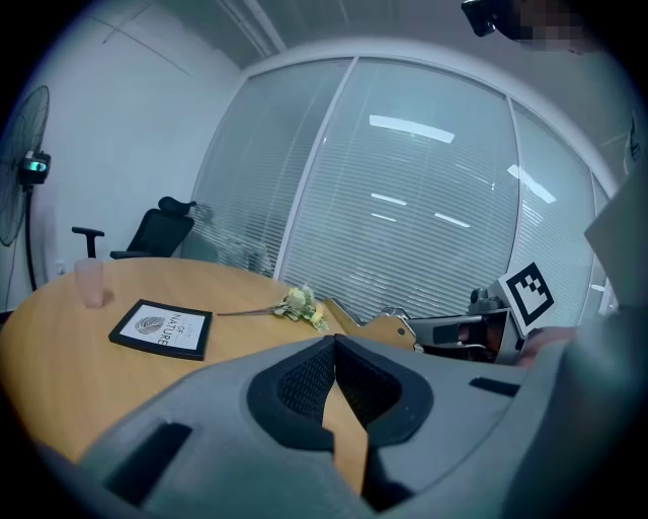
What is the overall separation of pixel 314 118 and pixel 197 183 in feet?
3.606

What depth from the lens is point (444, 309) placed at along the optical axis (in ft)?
1.901

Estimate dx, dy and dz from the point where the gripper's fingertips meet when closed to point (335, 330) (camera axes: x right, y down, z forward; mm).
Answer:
(22, 184, 368)

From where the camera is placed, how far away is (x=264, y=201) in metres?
0.821

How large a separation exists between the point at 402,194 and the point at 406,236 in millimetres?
196

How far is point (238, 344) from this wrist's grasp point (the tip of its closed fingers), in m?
0.306

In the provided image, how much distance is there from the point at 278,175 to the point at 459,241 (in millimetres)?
980

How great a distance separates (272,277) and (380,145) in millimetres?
887

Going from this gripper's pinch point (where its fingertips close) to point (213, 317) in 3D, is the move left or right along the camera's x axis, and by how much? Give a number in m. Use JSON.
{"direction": "left", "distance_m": 0.304}

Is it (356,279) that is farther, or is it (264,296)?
(356,279)

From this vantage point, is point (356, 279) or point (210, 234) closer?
point (356, 279)

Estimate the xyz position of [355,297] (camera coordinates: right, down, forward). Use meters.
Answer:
(0.137, 0.178, 0.693)

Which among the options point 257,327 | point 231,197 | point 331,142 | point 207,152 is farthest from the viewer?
point 207,152

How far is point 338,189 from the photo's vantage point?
700mm

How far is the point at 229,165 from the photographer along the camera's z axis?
2.964 feet

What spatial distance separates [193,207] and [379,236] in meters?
1.450

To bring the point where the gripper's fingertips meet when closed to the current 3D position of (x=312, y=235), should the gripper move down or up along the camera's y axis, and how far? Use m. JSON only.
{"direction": "up", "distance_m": 0.170}

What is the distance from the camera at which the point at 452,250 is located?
0.566 meters

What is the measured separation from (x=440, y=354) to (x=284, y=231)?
786 millimetres

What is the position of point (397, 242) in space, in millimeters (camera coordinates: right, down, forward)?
(311, -73, 635)

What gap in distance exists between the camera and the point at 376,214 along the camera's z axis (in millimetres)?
656

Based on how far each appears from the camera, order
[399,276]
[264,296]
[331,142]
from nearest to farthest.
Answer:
[264,296] → [399,276] → [331,142]

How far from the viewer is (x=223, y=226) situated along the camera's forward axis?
36.40 inches

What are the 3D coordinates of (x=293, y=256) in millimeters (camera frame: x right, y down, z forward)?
(-172, -12, 778)

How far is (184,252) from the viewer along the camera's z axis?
1.081m

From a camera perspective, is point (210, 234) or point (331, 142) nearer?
point (331, 142)

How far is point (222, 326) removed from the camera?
0.319 meters
